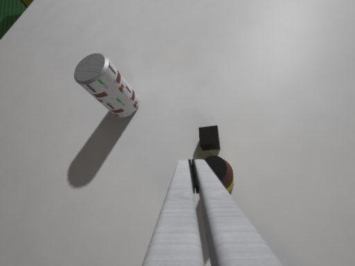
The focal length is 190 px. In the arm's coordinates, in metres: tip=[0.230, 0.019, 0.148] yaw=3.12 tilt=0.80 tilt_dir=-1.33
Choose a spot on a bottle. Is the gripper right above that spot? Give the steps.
Bottle: pixel (221, 170)
Going straight down, the gripper lands at: (210, 186)
Offset right in the picture ≈ 0.018 m
Offset up in the picture ≈ 0.013 m
Picture right, in the arm's axes = (cos(yaw), sin(yaw)) = (cos(3.12), sin(3.12)) = (-1.000, 0.022)
Picture up, in the arm's axes = (-sin(yaw), cos(yaw)) = (-0.022, -1.000)
Move = offset right × picture right + offset up × picture up = 0.018 × (-1.000, 0.022) + 0.013 × (-0.022, -1.000) = (-0.018, -0.013) m
New position = tip + move = (0.230, 0.019) + (-0.018, -0.013) = (0.212, 0.006) m
Length of the move = √((-0.018)² + (-0.013)²) = 0.022 m
Lined up (within 0.02 m)? 0.022 ≥ 0.02, so no
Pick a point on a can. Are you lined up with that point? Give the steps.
Can: pixel (106, 84)
Going straight down, the gripper lands at: (210, 186)
Offset right in the picture ≈ -0.154 m
Offset up in the picture ≈ 0.171 m
Picture right, in the arm's axes = (cos(yaw), sin(yaw)) = (cos(3.12), sin(3.12)) = (-1.000, 0.022)
Picture up, in the arm's axes = (-sin(yaw), cos(yaw)) = (-0.022, -1.000)
Move = offset right × picture right + offset up × picture up = -0.154 × (-1.000, 0.022) + 0.171 × (-0.022, -1.000) = (0.150, -0.174) m
New position = tip + move = (0.230, 0.019) + (0.150, -0.174) = (0.380, -0.155) m
Length of the move = √(0.150² + (-0.174)²) = 0.230 m
Lined up (within 0.02 m)? 0.230 ≥ 0.02, so no
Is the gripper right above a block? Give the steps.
Block: pixel (209, 138)
Going straight down, the gripper lands at: (210, 186)
Offset right in the picture ≈ 0.002 m
Offset up in the picture ≈ 0.082 m
Picture right, in the arm's axes = (cos(yaw), sin(yaw)) = (cos(3.12), sin(3.12)) = (-1.000, 0.022)
Picture up, in the arm's axes = (-sin(yaw), cos(yaw)) = (-0.022, -1.000)
Move = offset right × picture right + offset up × picture up = 0.002 × (-1.000, 0.022) + 0.082 × (-0.022, -1.000) = (-0.004, -0.082) m
New position = tip + move = (0.230, 0.019) + (-0.004, -0.082) = (0.226, -0.063) m
Length of the move = √((-0.004)² + (-0.082)²) = 0.082 m
Lined up (within 0.02 m)? 0.082 ≥ 0.02, so no
